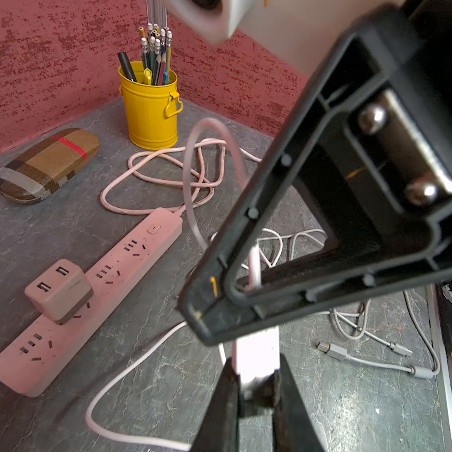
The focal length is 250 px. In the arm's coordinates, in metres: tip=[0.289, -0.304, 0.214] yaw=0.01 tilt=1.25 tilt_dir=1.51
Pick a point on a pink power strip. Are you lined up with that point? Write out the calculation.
Pink power strip: at (32, 360)
Going straight down, the gripper lands at: (255, 367)
Error right in the image ≈ -0.169 m
Error up in the image ≈ 0.048 m
Image right, in the arm's axes = (cos(yaw), sin(yaw)) = (cos(0.01), sin(0.01)) = (1.000, 0.010)
Image up, in the arm's axes = (-sin(yaw), cos(yaw)) = (-0.010, 1.000)
Move = error right · image right + error up · image up = -0.169 · (1.000, 0.010) + 0.048 · (-0.010, 1.000) = (-0.169, 0.046) m
Target = tip + move = (0.289, -0.304) + (-0.169, 0.046) = (0.120, -0.258) m
Distance to move = √((-0.169)² + 0.046²) = 0.175 m
Lined up (within 0.02 m)? 0.175 ≥ 0.02, so no
